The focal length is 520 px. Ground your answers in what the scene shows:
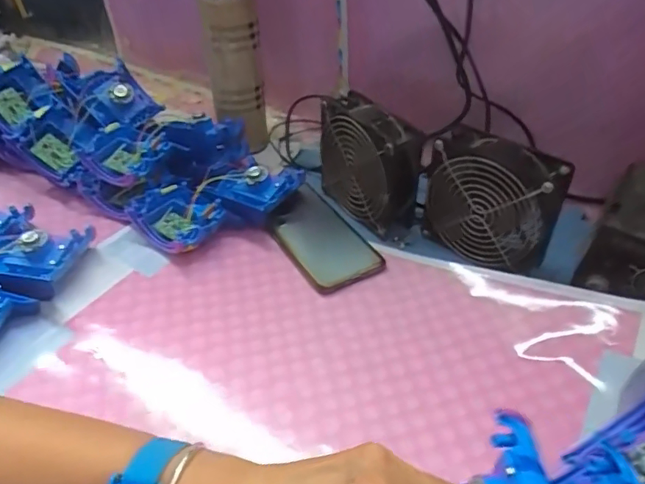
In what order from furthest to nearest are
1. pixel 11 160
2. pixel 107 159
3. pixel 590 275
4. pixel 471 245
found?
pixel 11 160
pixel 107 159
pixel 471 245
pixel 590 275

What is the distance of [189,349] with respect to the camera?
44.1 cm

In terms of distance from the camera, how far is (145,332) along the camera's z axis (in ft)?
1.502

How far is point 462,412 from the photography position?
39.3 cm

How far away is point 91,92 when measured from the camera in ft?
1.969

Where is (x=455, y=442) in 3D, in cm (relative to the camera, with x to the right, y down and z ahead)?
(9.5, 14.2, 36.7)

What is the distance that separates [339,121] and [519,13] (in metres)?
0.204

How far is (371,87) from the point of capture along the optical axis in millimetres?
685

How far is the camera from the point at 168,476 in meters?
0.280

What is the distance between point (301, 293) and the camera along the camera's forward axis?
492 millimetres

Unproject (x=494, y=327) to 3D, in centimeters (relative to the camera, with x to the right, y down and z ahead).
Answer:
(14.9, 7.4, 44.7)

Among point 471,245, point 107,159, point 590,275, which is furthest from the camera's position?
point 107,159

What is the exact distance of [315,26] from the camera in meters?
0.608

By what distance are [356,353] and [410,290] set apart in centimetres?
8.7

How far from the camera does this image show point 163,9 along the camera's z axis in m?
1.054

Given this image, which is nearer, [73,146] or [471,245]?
[471,245]

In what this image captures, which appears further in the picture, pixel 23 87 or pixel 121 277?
pixel 23 87

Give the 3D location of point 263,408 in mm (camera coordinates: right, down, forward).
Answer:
(-45, 128, 399)

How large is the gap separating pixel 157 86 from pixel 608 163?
0.642 m

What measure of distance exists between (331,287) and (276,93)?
0.330 m

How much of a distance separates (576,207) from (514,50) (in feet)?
0.631

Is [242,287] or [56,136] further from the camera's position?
[56,136]

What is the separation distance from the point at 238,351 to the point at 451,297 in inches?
7.78
